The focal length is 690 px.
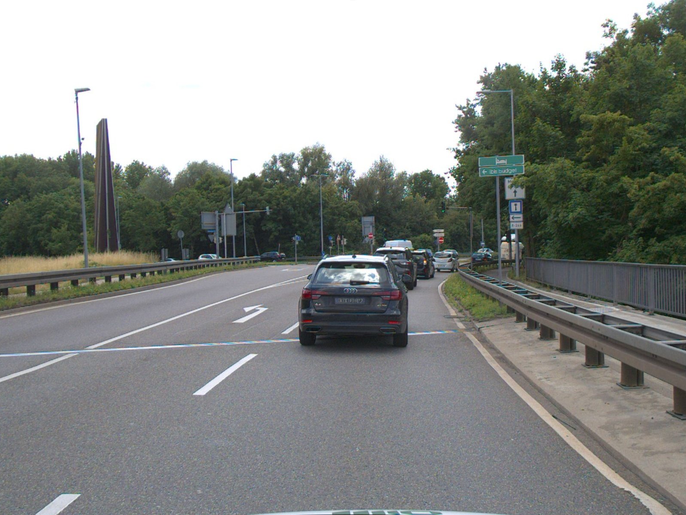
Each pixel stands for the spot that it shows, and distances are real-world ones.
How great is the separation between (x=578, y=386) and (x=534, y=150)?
23.8 metres

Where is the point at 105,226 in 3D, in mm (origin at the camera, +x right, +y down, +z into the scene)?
(-20235, -2499, 59109)

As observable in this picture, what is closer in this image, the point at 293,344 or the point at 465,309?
the point at 293,344

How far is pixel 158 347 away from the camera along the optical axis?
11076 mm

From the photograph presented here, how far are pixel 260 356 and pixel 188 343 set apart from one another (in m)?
1.95

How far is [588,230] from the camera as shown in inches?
1081

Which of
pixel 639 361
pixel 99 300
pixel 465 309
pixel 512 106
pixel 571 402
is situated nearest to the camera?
pixel 639 361

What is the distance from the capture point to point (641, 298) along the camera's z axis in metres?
14.7

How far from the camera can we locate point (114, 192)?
194ft

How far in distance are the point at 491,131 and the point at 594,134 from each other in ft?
39.1

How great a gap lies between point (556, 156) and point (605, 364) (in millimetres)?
22875

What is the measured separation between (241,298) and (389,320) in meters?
12.8

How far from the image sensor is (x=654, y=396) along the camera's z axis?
262 inches

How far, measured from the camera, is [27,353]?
10.4 meters

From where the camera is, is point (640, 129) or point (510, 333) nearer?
point (510, 333)

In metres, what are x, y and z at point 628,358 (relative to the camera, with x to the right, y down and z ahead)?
(2.70, 0.91, 6.51)

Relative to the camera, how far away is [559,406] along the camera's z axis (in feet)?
22.4

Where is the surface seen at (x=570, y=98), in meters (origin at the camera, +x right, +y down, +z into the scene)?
(10.08, -6.68, 30.52)

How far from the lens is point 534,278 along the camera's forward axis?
2775 cm

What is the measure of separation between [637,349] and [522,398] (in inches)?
50.8

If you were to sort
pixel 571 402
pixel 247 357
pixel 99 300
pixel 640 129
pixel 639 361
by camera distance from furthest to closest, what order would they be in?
pixel 640 129
pixel 99 300
pixel 247 357
pixel 571 402
pixel 639 361

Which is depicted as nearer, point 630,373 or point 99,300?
point 630,373

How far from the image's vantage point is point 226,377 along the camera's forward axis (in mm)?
8510
